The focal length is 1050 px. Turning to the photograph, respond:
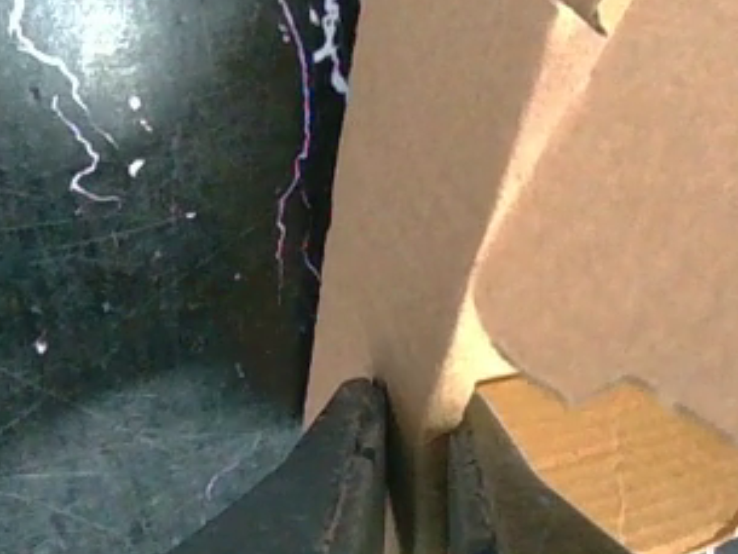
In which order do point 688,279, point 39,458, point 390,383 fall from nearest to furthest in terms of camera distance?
point 688,279 < point 390,383 < point 39,458

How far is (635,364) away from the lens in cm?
10.2

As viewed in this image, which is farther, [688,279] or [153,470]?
[153,470]

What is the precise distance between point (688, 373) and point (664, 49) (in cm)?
3.2

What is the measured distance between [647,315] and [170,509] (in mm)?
102

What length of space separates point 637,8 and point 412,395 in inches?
2.14

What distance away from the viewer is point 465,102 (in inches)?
4.72

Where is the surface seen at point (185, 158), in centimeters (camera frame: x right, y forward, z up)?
(-2.6, 15.2, 1.7)

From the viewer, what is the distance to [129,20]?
140 millimetres

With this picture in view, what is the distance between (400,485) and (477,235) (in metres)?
0.038

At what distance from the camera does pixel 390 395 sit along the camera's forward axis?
139mm

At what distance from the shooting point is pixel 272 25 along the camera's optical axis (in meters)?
0.150

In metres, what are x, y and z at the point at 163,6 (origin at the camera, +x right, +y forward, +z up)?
(-0.027, 0.142, 0.036)

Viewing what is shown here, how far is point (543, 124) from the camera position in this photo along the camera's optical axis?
0.110 metres

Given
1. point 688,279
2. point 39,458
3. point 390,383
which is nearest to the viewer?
point 688,279

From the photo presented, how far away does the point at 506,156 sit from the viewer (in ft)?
0.368

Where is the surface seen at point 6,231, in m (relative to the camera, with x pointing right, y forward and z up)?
(-0.049, 0.144, 0.006)

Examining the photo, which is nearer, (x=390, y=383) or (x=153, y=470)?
(x=390, y=383)

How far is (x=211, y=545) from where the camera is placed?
0.294 ft

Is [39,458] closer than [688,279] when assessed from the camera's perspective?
No

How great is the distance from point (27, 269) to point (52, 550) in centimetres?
4.9

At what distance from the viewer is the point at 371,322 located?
146 millimetres
